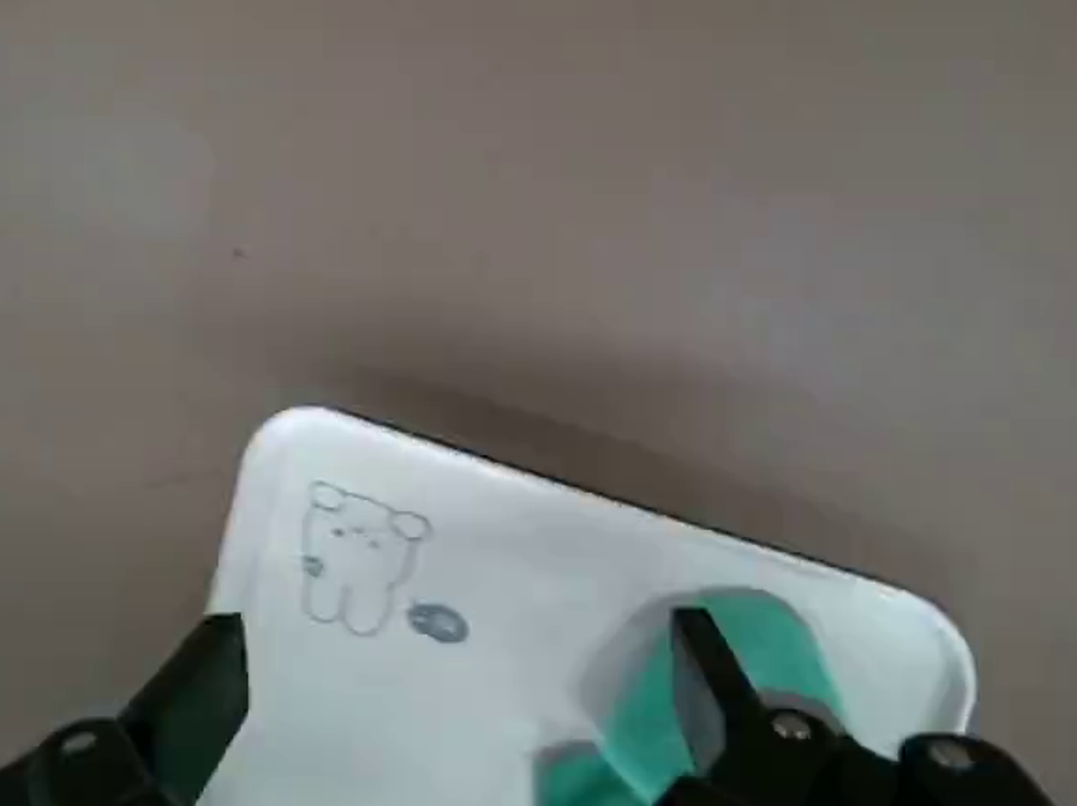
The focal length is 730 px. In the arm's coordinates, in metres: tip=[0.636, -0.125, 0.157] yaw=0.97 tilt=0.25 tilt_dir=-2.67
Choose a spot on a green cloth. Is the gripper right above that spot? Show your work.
Green cloth: at (641, 754)
Going straight down, the gripper lands at: (565, 492)
Error right in the picture ≈ 0.032 m
Error up in the picture ≈ -0.091 m
Picture right, in the arm's axes = (cos(yaw), sin(yaw)) = (cos(0.97), sin(0.97)) = (0.565, 0.825)
Picture up, in the arm's axes = (-sin(yaw), cos(yaw)) = (-0.825, 0.565)
Move = error right × picture right + error up × picture up = 0.032 × (0.565, 0.825) + (-0.091) × (-0.825, 0.565) = (0.093, -0.025) m
Goal = tip + move = (0.636, -0.125) + (0.093, -0.025) = (0.729, -0.150) m
Length of the move = √(0.093² + (-0.025)²) = 0.096 m
Lined up (within 0.02 m)? 0.096 ≥ 0.02, so no
